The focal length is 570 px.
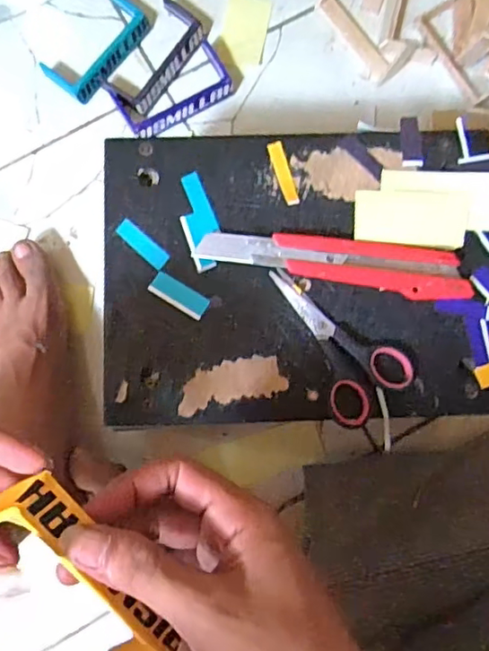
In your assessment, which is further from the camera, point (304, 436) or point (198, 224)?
point (304, 436)

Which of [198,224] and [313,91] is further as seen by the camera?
[313,91]

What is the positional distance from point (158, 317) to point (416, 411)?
187mm

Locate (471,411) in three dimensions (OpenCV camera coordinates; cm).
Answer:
(15.2, 5.7, 38.7)

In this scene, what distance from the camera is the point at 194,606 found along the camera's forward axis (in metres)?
0.231

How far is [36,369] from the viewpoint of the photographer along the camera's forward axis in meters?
0.453

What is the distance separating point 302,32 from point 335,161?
0.741ft

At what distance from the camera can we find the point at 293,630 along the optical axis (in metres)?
0.231

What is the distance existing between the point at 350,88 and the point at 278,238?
24.4 cm

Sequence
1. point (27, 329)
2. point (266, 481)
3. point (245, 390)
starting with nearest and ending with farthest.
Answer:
1. point (245, 390)
2. point (27, 329)
3. point (266, 481)

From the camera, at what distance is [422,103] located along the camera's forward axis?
0.540 metres

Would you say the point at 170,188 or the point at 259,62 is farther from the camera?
the point at 259,62

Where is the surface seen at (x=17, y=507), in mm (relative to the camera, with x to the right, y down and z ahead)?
(-90, 72, 228)

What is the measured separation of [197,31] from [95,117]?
128 millimetres

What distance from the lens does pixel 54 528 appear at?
0.777 feet

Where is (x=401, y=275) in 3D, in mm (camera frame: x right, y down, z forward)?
(107, -34, 390)

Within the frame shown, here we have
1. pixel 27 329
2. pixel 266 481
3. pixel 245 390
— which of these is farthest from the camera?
pixel 266 481

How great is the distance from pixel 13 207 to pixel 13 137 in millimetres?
69

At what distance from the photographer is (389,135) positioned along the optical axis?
0.407 metres

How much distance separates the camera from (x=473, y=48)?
0.519m

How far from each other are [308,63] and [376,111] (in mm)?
81

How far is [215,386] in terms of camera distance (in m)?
0.385

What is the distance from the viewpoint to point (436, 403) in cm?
38.8
